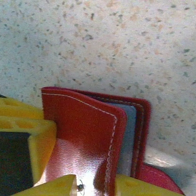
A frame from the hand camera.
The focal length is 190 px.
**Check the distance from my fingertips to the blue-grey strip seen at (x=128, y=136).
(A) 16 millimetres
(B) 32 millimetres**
B

